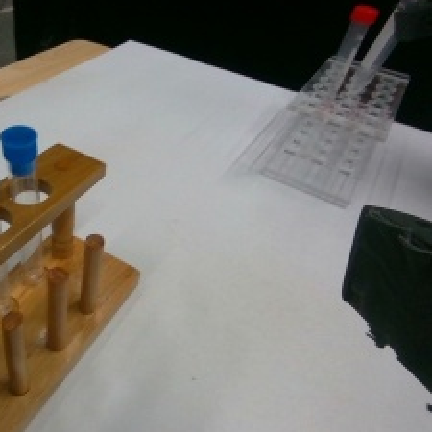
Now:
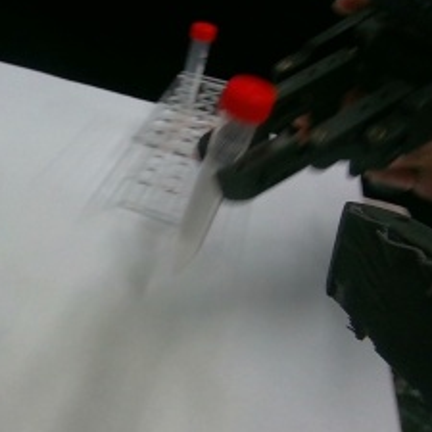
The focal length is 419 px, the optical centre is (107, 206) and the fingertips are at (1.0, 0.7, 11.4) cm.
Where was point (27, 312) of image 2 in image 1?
[180, 245]
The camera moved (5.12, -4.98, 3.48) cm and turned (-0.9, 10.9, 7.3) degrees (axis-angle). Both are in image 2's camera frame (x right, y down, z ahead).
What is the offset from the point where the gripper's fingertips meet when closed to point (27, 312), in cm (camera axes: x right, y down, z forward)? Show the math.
Match in image 1: (180, 245)
Lens distortion: small
Without the rotation = (180, 245) rotated by (0.9, -10.9, -7.3) degrees = (104, 233)
Parallax in y = 233 - 312 = -79 px
Pixels from centre = 233 - 206 = 27 px
Depth = (focal length * move down - pixels from centre * move ahead) / parallax = (419 * (-4.98) - 27 * 3.48) / (-79) = (-2086.62 - 93.96) / (-79) = -2180.58 / (-79) = 27.6 cm
Right of the camera = (x - centre x) * depth / focal length = (27 - 107) * 27.6 / 419 = -5.3 cm
Down from the camera = (y - centre y) * depth / focal length = (312 - 206) * 27.6 / 419 = 7.0 cm
Offset = (right, down, depth) - fingertips = (-5.3, 7.0, 27.6) - (1.0, 0.7, 11.4) = (-6.3, 6.3, 16.2) cm
Is that point where the fingertips would close? no
